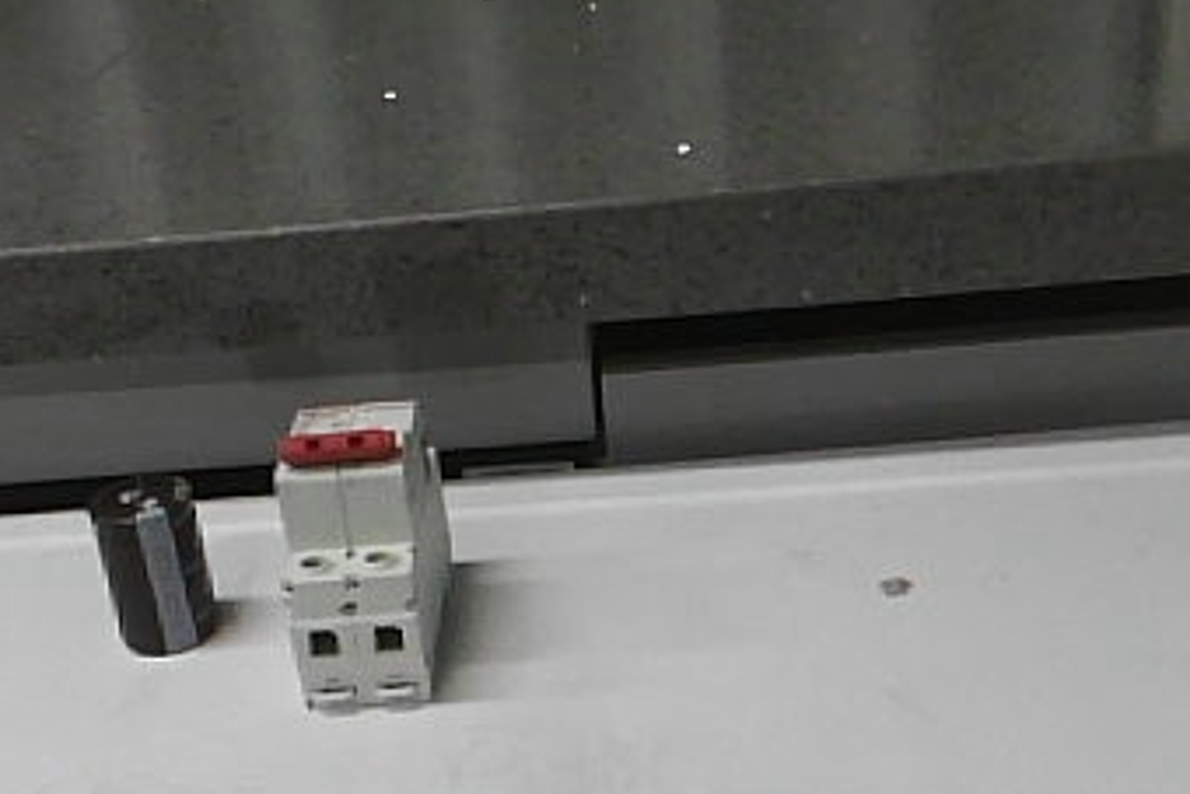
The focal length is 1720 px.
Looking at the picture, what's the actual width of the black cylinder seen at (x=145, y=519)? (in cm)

About 2.8 cm.

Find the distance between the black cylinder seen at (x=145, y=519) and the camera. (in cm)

About 48.5 cm.

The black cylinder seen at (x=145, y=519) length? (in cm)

About 5.2 cm.

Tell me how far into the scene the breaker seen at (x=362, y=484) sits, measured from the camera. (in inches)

About 17.8 in.

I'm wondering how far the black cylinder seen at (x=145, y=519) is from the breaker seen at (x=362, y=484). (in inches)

About 2.8 in.

